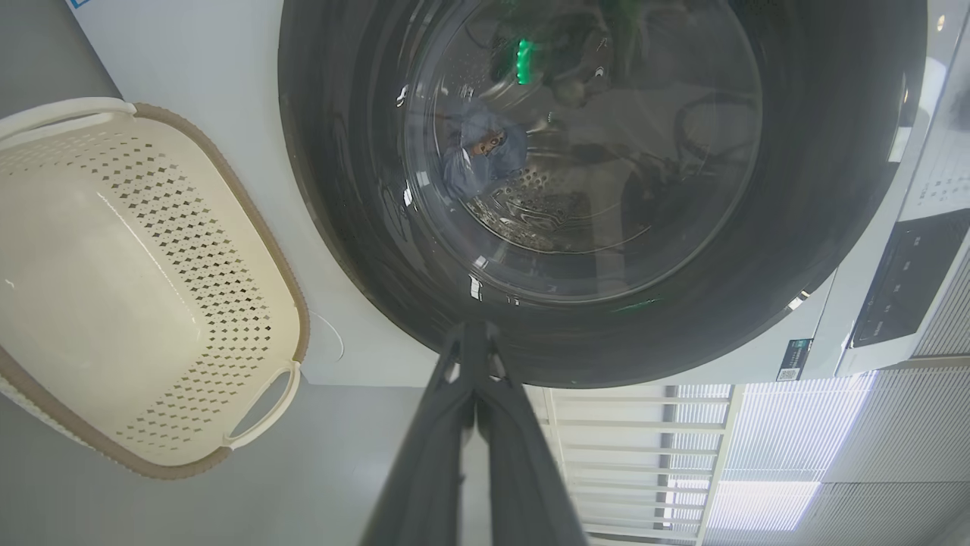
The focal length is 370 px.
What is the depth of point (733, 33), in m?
0.248
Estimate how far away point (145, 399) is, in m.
0.372
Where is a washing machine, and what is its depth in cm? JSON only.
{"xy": [638, 179], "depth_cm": 33.3}
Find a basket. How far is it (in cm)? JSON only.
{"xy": [156, 321], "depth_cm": 39.9}
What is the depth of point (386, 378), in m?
0.523
